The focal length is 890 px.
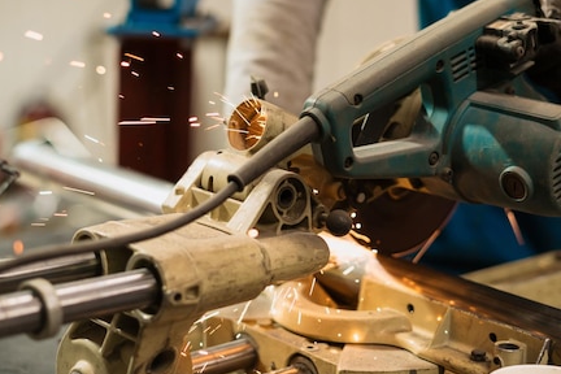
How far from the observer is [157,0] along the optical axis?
340 centimetres

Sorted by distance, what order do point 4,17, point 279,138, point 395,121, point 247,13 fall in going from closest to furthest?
point 279,138 → point 395,121 → point 247,13 → point 4,17

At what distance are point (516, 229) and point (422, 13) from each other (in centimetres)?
60

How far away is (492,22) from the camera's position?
1227 millimetres

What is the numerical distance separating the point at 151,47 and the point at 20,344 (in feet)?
6.86

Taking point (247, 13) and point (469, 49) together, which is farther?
point (247, 13)

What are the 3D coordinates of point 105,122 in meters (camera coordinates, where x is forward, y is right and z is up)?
(4.63, -0.90, 0.33)

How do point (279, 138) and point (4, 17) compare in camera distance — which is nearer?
point (279, 138)

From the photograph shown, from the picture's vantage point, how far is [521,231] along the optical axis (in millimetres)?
2240

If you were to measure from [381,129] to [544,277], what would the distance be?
70 cm

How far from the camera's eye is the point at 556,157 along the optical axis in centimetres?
113

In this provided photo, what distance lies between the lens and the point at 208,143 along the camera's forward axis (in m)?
3.99

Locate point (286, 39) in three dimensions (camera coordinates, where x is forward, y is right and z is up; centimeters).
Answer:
(189, 1, 32)

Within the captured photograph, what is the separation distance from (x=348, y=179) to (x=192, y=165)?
8.5 inches

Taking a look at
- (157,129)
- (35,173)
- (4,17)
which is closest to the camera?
(35,173)

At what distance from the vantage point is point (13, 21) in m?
4.73

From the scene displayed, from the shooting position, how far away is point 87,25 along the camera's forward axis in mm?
4569

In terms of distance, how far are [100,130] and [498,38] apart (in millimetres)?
3598

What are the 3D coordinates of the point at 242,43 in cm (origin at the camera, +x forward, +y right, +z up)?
(189, -8, 31)

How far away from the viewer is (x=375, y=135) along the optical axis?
1.25m

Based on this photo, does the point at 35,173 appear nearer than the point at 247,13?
No

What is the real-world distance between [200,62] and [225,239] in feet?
11.1

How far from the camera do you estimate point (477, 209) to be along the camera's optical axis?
86.4 inches
